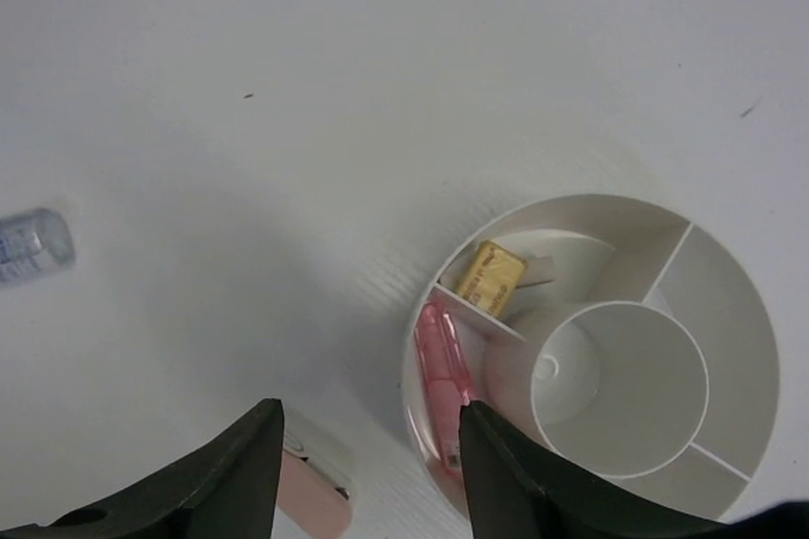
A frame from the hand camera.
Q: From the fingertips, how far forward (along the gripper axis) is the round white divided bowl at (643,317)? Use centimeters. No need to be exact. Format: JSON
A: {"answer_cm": 5}
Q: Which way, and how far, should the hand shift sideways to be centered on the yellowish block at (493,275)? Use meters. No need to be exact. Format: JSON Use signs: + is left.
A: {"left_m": -0.05}
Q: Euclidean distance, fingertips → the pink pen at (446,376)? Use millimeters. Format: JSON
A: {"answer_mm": 82}
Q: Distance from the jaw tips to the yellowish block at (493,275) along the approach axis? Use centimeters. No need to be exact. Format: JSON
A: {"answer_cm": 9}
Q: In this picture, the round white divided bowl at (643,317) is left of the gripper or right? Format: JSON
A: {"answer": "right"}
